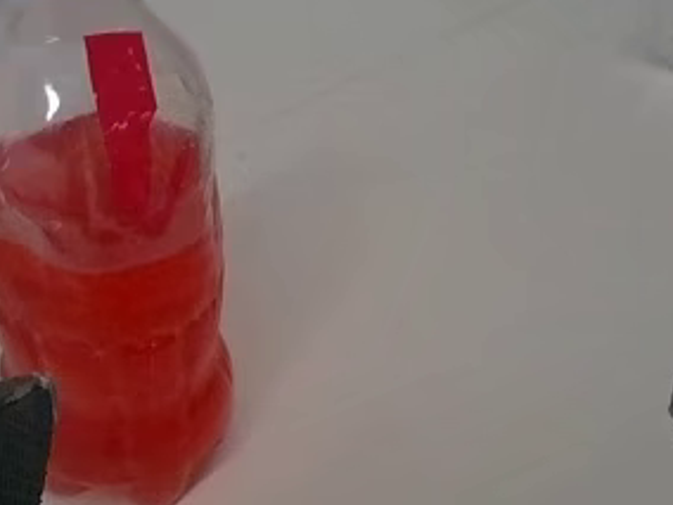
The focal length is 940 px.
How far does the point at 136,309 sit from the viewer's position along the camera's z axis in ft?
0.662

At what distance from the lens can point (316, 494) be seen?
266 mm

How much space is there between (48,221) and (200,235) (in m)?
0.035

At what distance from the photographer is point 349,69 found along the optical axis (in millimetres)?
440

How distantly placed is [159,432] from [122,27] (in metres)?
0.102

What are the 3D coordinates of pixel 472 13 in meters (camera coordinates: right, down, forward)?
(0.069, -0.121, 0.488)

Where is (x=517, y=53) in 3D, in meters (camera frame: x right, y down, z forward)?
(0.086, -0.095, 0.460)

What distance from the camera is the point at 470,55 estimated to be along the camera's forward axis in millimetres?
457

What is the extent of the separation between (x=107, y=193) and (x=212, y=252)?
0.038 m

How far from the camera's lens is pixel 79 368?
0.209m

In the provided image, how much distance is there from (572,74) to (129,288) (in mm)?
306

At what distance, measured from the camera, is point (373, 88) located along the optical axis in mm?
429

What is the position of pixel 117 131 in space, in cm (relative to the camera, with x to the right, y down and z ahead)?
(-4.2, -2.3, 18.1)

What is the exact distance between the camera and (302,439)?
0.280 metres

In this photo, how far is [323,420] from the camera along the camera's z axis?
0.285 meters

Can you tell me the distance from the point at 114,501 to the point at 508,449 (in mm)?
117

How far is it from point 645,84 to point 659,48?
3.4 centimetres

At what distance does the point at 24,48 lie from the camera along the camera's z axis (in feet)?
0.566
